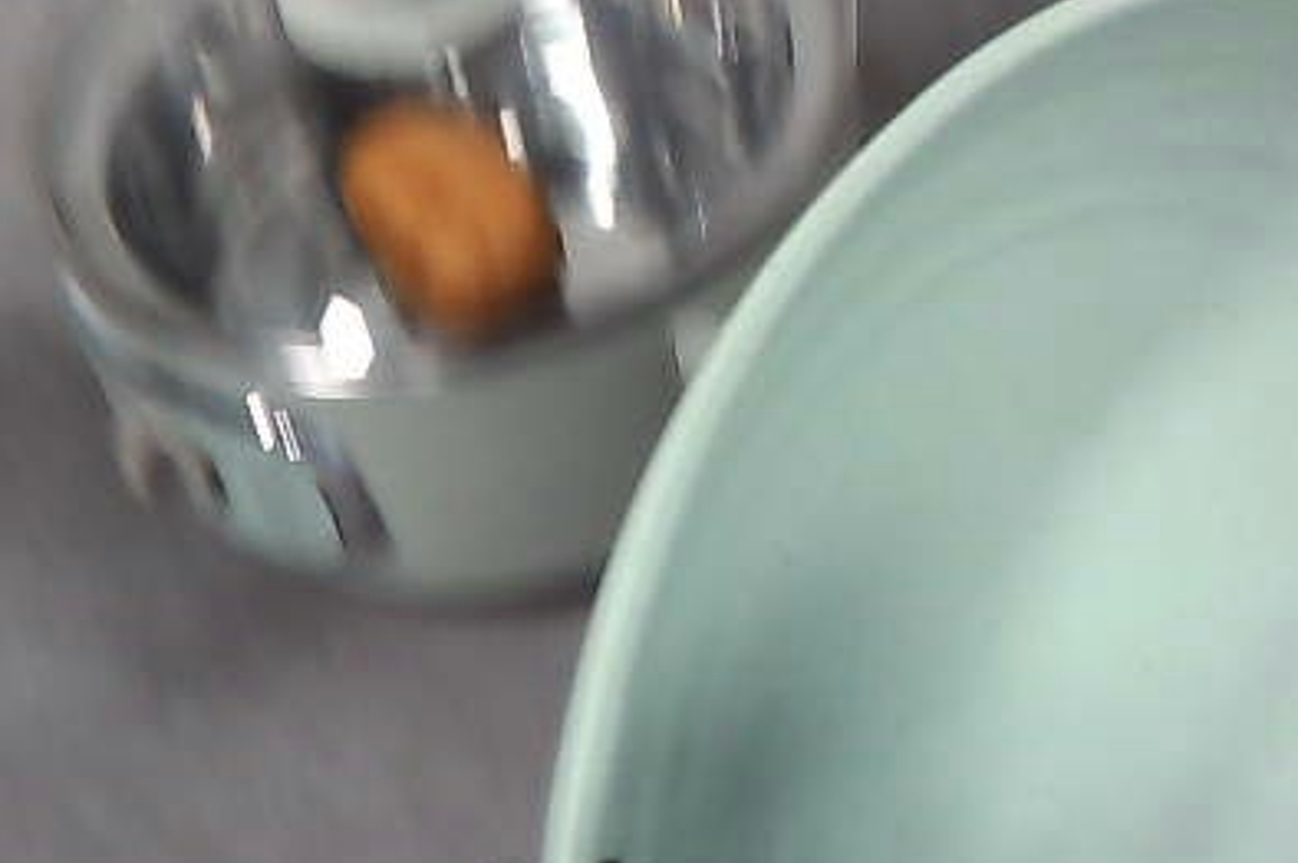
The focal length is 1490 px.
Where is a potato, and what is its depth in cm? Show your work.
Pixel: (449, 219)
Endpoints: (373, 259), (527, 177)
Size in the image = √((527 - 373)² + (259 - 177)²) = 174 px
Real size ≈ 5.5 cm
Distance from the camera = focal length × real size / size in the image = 1490 × 5.5 / 174 = 47.1 cm
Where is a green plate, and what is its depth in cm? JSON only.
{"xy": [1121, 732], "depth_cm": 17.1}
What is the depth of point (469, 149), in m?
0.450
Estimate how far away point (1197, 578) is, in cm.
17.3
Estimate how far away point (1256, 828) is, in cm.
17.6
